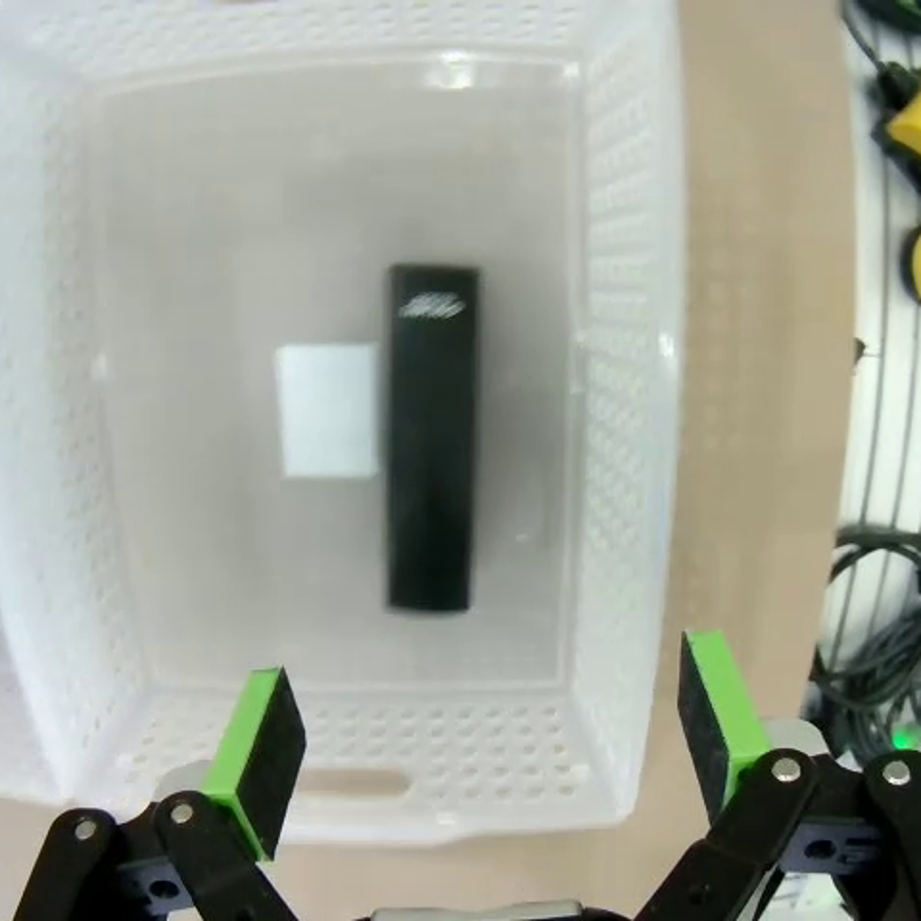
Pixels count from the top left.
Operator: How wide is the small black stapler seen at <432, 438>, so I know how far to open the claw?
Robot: Maybe 2.9 cm.
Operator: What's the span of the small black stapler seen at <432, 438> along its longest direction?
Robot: It's 10.9 cm long.
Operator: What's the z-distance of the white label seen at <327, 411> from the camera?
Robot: The white label seen at <327, 411> sits about 25.8 cm away.
